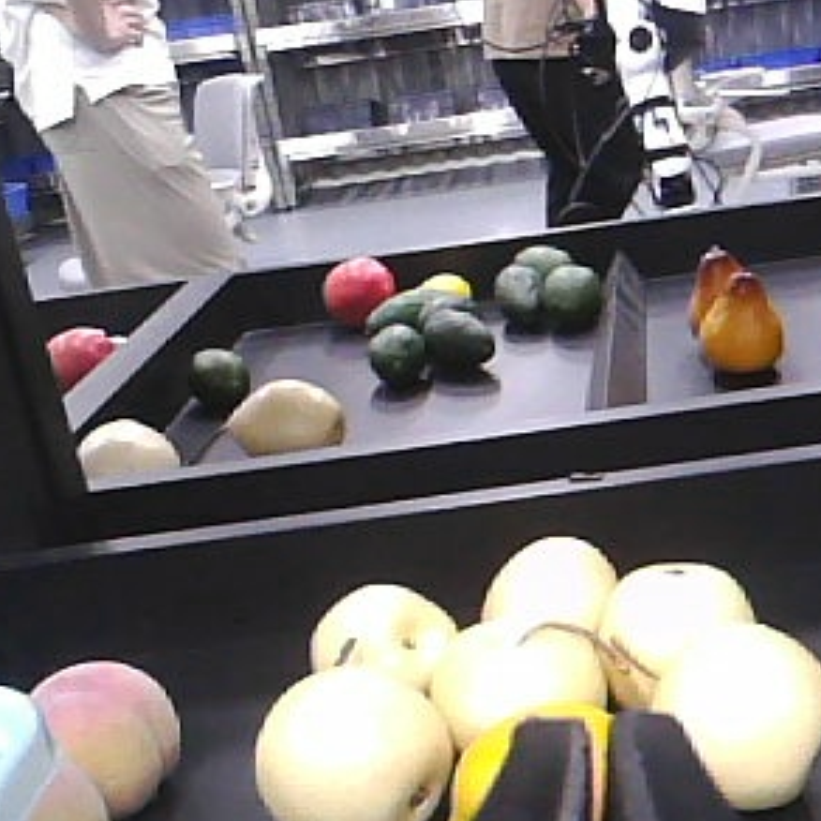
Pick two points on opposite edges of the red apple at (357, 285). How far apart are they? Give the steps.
Actual size ≈ 8.2 cm
Endpoints: (330, 313), (382, 261)
Size in the image = √((382 - 330)² + (313 - 261)²) = 74 px
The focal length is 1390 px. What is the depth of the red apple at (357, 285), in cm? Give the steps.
Distance = focal length · actual size / size in the image = 1390 · 8.2 / 74 = 154.0 cm
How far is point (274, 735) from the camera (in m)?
0.616
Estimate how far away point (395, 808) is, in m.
0.609
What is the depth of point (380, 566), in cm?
84.9
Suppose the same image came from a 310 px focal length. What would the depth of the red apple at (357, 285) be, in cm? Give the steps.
Distance = focal length · actual size / size in the image = 310 · 8.2 / 74 = 34.4 cm
